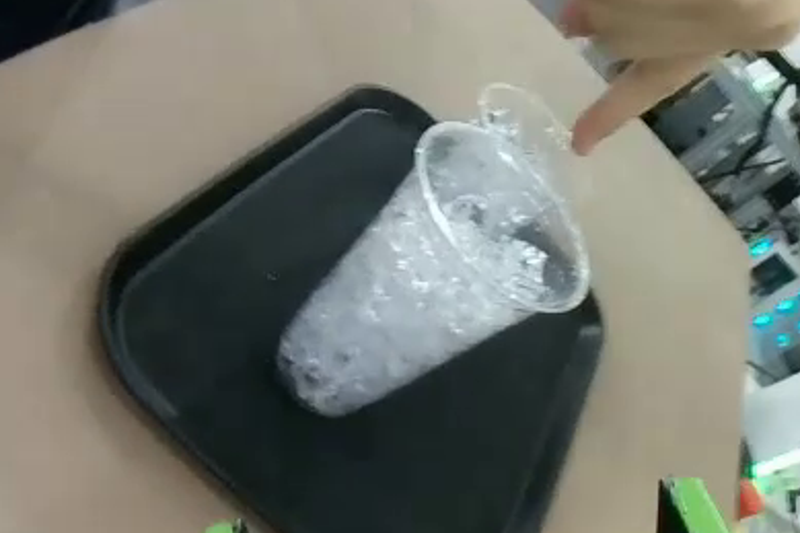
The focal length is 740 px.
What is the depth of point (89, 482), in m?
0.28
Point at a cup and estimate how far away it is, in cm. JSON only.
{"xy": [418, 268], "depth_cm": 27.9}
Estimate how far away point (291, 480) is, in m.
0.34
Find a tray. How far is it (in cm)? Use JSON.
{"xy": [414, 499], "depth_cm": 38.3}
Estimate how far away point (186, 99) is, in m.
0.42
